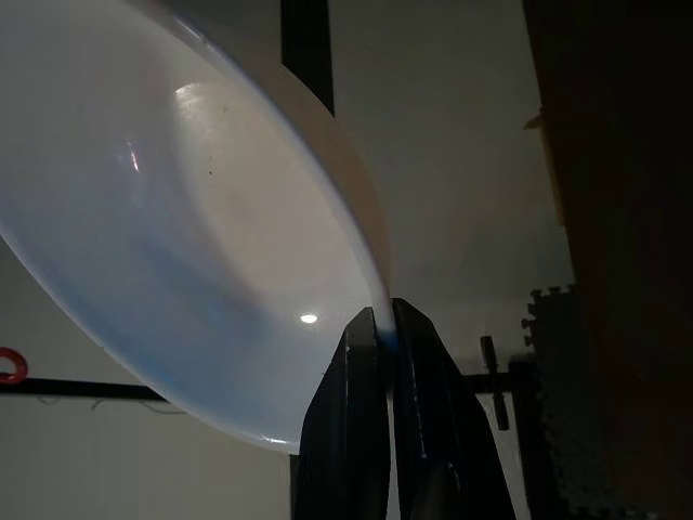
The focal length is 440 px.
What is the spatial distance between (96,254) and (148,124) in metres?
0.055

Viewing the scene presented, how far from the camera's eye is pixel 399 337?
0.087 metres

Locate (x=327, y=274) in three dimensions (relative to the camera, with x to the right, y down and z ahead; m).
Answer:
(-0.008, 0.005, 0.150)

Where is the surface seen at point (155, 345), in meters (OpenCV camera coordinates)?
(-0.075, 0.033, 0.168)

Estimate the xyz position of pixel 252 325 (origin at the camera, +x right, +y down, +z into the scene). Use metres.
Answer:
(-0.038, 0.026, 0.174)

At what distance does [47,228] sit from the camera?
158mm

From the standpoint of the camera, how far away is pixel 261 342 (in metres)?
0.171

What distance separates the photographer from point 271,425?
0.500 feet

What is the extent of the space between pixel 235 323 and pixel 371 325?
0.100 metres

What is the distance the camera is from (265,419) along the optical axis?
154 millimetres

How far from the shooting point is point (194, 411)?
16.3cm

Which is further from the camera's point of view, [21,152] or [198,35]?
[21,152]

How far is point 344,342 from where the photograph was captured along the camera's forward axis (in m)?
0.086

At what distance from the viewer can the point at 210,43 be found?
0.213ft

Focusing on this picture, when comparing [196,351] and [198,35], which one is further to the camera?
[196,351]

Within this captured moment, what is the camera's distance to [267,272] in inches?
6.65

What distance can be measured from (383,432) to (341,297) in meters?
0.078

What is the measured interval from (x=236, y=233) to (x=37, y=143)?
0.071 meters

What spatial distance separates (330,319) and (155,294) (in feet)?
0.244

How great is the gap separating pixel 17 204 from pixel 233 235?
0.239ft
